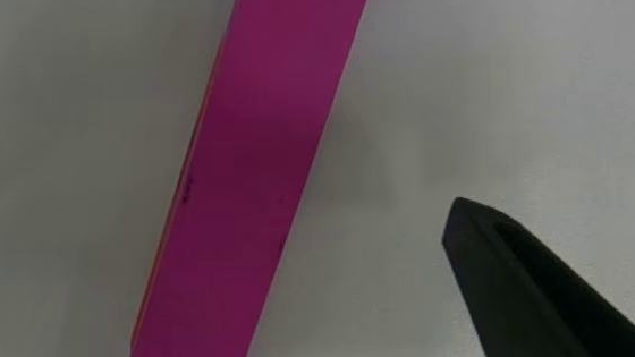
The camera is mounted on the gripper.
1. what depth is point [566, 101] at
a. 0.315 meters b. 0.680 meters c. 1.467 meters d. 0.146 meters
d
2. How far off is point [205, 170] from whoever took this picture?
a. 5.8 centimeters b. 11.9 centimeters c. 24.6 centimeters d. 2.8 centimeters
b
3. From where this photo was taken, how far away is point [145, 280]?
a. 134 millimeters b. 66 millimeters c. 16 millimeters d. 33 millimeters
a
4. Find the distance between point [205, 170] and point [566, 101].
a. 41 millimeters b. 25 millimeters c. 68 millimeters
c
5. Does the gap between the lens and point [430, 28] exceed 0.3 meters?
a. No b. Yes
a
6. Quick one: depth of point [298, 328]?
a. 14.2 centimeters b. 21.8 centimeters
a
